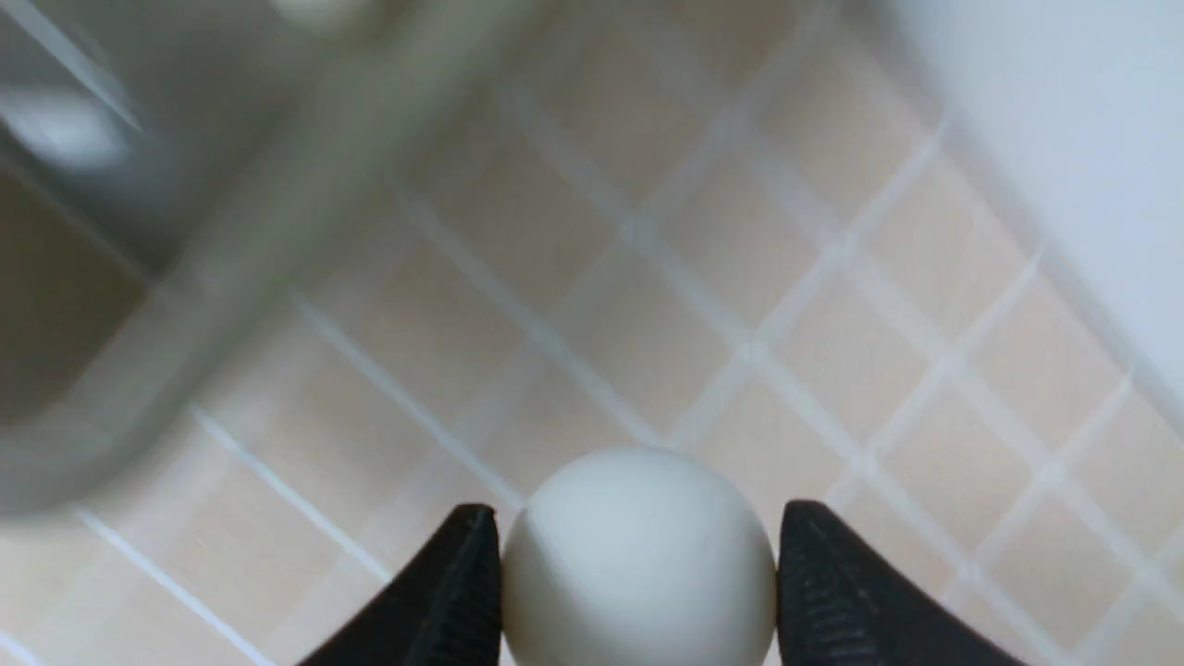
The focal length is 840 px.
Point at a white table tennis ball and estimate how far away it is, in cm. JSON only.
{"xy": [639, 574], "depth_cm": 10.3}
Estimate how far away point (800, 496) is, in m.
0.230
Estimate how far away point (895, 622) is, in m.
0.082
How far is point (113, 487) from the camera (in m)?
0.210
